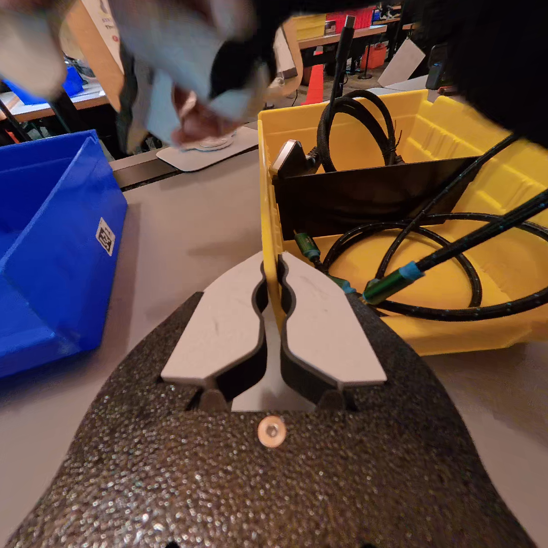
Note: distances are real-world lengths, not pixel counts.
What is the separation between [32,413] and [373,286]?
0.863 ft

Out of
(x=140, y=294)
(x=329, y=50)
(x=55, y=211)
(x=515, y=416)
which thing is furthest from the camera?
(x=329, y=50)

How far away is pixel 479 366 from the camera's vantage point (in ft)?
0.542

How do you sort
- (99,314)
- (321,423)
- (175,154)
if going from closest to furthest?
(321,423) → (99,314) → (175,154)

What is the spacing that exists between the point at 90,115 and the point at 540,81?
1.764 metres

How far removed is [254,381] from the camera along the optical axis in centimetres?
7.6

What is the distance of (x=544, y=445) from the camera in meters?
0.134

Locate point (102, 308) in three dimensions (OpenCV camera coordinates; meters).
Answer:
(-0.166, 0.034, 0.223)

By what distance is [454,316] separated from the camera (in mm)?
126

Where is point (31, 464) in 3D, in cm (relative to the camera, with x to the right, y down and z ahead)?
(-16.0, 12.5, 15.1)

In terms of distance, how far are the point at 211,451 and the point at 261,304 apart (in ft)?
0.205

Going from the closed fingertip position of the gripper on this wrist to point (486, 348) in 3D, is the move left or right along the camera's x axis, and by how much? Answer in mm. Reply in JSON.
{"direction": "right", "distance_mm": 143}

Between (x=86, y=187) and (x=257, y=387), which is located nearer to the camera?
(x=257, y=387)

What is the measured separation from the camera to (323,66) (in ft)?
9.490

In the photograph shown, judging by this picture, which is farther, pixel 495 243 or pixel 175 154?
pixel 175 154

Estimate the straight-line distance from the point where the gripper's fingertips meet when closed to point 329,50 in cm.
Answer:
237.4

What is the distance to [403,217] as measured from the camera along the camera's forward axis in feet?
0.823

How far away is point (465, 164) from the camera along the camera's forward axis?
20.5 centimetres

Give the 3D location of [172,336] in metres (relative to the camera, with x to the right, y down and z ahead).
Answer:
(-0.033, 0.020, 0.075)

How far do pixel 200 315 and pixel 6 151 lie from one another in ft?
1.361

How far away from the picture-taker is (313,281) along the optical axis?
0.100m

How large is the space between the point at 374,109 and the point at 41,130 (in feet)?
6.966

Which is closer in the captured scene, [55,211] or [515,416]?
[515,416]

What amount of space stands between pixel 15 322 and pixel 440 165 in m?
0.345

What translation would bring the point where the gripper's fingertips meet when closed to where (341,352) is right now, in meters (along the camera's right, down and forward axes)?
(0.021, 0.035, -0.073)

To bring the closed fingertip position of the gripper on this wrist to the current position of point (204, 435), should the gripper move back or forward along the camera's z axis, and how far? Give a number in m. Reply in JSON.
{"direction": "back", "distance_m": 0.095}

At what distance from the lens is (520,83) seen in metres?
0.124
